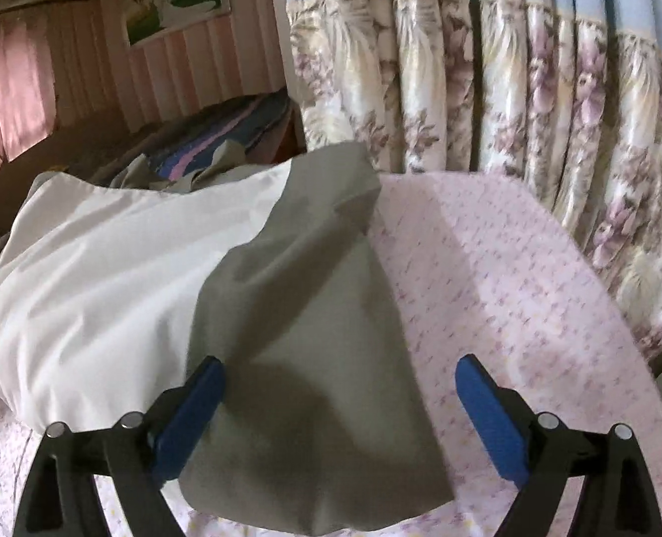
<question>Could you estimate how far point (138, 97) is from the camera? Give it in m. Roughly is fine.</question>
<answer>2.51 meters</answer>
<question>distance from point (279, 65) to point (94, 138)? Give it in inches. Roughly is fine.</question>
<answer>81 inches</answer>
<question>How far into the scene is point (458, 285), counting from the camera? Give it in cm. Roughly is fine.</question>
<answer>20 centimeters</answer>
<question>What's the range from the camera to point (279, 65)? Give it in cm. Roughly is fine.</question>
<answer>240 centimeters</answer>
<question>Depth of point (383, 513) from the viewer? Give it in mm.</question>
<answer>96 millimeters</answer>
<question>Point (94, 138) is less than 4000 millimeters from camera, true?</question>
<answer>yes</answer>
